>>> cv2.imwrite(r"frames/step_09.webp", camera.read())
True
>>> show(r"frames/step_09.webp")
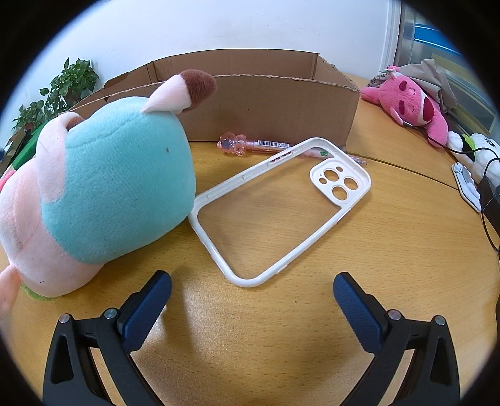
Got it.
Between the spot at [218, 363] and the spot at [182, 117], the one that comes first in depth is the spot at [218, 363].
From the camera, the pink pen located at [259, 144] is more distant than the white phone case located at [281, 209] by 0.04 meters.
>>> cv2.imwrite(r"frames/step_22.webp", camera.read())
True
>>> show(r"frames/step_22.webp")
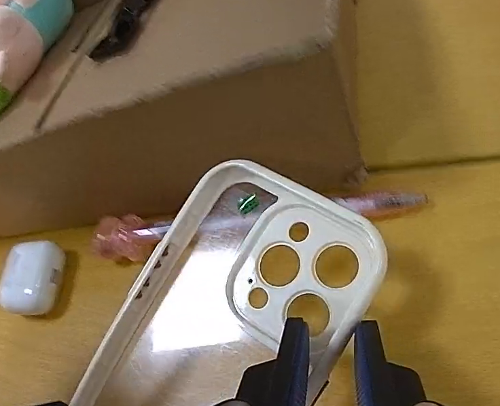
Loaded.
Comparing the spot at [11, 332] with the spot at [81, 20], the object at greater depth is the spot at [81, 20].
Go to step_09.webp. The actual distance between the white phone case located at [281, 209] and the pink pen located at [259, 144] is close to 0.08 meters.
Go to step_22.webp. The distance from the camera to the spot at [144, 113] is 0.14 meters.
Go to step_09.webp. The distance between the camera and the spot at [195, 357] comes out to 0.09 meters.
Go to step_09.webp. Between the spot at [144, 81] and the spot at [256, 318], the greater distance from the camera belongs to the spot at [144, 81].
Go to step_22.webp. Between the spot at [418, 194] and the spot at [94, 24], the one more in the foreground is the spot at [418, 194].
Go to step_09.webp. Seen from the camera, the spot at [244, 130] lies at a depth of 0.19 meters.
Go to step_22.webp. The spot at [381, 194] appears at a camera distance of 0.17 meters.
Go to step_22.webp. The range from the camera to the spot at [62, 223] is 0.23 meters.
